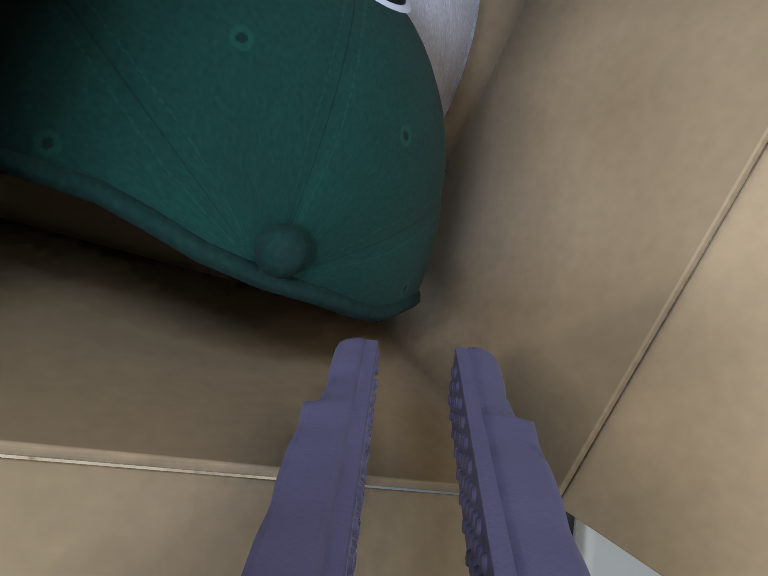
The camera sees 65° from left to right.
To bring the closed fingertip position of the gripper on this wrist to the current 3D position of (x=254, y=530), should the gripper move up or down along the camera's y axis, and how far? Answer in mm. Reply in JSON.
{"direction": "down", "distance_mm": 30}

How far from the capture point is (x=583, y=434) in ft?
0.623

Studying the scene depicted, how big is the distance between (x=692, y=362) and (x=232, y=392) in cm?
13.3

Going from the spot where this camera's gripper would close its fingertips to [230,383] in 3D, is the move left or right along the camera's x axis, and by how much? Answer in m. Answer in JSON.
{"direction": "left", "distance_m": 0.052}

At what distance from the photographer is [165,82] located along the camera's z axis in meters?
0.137

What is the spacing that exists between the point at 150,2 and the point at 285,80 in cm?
3.5

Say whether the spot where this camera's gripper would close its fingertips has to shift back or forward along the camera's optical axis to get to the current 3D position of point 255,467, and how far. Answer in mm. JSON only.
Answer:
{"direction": "back", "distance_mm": 27}

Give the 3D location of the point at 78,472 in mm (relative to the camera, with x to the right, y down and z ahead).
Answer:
(-60, 36, 118)

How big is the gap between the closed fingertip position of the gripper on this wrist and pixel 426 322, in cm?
10.3

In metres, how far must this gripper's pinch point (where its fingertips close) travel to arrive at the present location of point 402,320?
0.117

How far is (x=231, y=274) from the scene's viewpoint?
5.73 inches

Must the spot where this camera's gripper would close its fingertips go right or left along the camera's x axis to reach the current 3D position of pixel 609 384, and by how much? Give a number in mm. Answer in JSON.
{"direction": "right", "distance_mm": 62}

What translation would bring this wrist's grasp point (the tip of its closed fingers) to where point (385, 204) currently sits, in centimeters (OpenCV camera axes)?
(-0.8, -4.6, 0.2)

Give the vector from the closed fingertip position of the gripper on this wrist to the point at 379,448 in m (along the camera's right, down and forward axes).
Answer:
(-0.010, 0.023, 0.007)

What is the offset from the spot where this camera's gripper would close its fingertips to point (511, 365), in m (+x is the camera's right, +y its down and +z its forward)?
(0.039, 0.006, 0.055)

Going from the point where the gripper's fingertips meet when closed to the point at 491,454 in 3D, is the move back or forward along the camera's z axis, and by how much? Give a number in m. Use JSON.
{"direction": "back", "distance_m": 0.053}

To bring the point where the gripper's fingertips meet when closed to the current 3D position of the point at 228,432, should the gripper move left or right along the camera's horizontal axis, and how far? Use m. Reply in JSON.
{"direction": "left", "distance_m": 0.046}

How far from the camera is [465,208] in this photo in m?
0.266

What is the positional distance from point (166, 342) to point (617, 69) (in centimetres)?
18.0

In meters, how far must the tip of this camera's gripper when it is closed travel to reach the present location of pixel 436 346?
0.093
